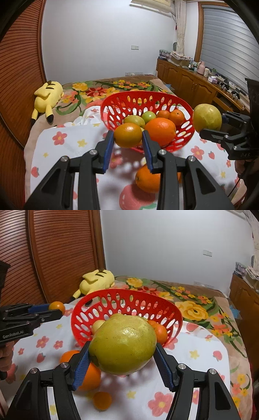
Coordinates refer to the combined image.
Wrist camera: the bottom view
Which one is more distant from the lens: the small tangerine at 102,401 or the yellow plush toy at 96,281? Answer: The yellow plush toy
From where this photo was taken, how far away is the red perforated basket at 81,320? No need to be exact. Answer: 272 millimetres
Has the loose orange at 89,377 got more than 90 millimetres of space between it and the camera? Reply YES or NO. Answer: YES
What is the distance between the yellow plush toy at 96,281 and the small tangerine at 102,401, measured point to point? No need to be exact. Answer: 1004 millimetres
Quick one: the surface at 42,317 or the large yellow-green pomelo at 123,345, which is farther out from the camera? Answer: The surface at 42,317
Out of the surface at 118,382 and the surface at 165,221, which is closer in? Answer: The surface at 118,382
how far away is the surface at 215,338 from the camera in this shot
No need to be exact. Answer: 317 millimetres
